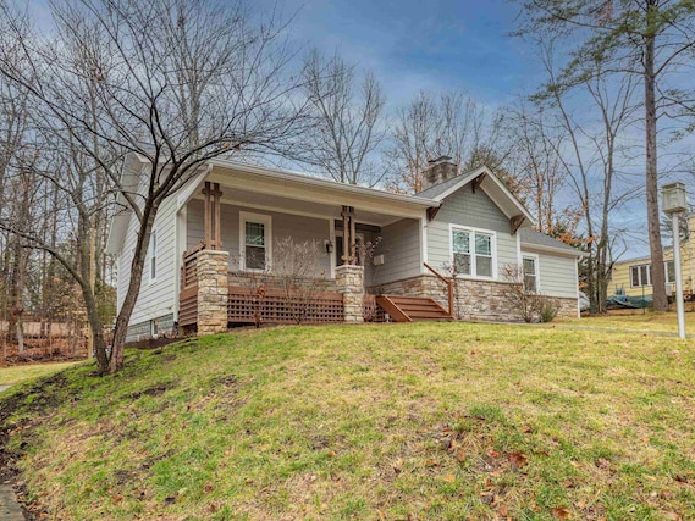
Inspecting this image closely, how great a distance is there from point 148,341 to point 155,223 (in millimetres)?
3832

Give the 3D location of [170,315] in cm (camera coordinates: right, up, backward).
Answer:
(-399, -124, -1237)

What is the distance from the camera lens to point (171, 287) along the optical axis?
12375mm

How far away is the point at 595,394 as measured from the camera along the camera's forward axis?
4.89 meters

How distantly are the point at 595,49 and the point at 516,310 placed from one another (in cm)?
873

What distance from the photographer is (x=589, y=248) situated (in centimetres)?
2534

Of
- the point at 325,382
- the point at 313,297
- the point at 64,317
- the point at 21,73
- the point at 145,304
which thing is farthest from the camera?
the point at 64,317

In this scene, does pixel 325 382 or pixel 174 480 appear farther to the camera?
pixel 325 382

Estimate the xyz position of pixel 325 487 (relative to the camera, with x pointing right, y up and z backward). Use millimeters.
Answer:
(-151, -1552, -3761)

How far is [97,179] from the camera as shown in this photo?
19.0 m

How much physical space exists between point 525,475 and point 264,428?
225cm

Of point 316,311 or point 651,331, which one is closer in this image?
point 651,331

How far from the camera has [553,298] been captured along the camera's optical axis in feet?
61.0

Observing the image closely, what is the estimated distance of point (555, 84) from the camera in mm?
18509

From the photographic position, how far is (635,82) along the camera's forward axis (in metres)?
23.2

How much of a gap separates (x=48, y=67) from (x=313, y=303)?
643cm

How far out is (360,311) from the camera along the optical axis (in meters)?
12.3

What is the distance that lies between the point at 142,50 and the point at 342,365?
523 centimetres

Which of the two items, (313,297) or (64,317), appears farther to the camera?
(64,317)

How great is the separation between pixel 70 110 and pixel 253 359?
15.0 ft

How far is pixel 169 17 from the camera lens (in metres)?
8.05

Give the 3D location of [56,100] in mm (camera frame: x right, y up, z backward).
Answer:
(-4257, 2342, -8029)

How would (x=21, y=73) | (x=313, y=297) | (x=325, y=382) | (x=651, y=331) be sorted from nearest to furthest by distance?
1. (x=325, y=382)
2. (x=21, y=73)
3. (x=651, y=331)
4. (x=313, y=297)
